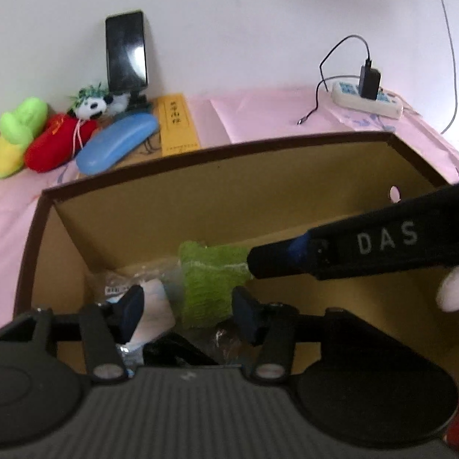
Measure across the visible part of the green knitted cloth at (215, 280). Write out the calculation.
Real span ≈ 6.0 cm
Edges: (214, 246), (217, 323)
Apparent span = √((217 − 214)² + (323 − 246)²) = 77 px
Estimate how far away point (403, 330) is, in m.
0.180
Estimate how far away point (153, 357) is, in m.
0.172
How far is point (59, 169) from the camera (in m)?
0.404
